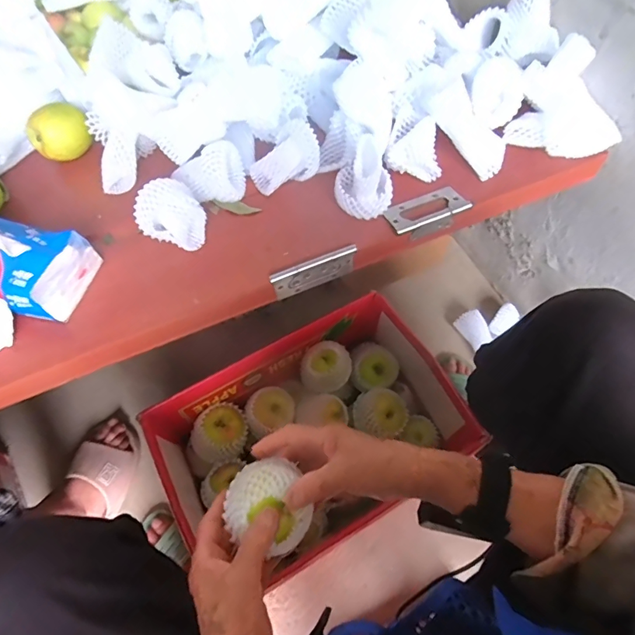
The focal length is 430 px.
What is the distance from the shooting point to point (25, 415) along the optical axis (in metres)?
0.814

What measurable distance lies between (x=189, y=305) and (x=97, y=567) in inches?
9.68

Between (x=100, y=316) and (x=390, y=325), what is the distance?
15.36 inches

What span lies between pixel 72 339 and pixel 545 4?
704 millimetres

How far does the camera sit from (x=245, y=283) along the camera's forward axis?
476 millimetres

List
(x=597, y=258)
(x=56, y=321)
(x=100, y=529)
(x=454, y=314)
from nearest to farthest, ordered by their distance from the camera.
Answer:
(x=100, y=529) < (x=56, y=321) < (x=597, y=258) < (x=454, y=314)

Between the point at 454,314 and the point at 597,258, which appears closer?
the point at 597,258

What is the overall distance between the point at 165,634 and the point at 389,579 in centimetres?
45.6

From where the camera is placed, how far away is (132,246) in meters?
0.497

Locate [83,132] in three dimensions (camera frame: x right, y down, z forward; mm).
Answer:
(-299, -237, 550)

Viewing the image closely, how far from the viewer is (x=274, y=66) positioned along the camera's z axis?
554mm

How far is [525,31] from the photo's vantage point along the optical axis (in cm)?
56.2

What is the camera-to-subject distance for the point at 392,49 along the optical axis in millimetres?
513

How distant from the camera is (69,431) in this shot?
2.693ft

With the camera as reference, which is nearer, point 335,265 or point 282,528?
point 282,528

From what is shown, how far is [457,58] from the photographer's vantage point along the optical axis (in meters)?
0.530

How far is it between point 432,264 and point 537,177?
416 millimetres

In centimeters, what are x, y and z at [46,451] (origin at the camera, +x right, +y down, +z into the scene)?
(-50.6, 25.0, 80.3)

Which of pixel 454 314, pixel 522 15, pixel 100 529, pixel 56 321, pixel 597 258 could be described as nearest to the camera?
pixel 100 529

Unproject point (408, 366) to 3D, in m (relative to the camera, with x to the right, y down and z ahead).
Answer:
(0.141, 0.076, 0.670)

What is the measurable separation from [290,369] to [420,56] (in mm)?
469

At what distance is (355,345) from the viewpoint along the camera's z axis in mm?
731

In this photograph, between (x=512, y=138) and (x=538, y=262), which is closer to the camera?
(x=512, y=138)
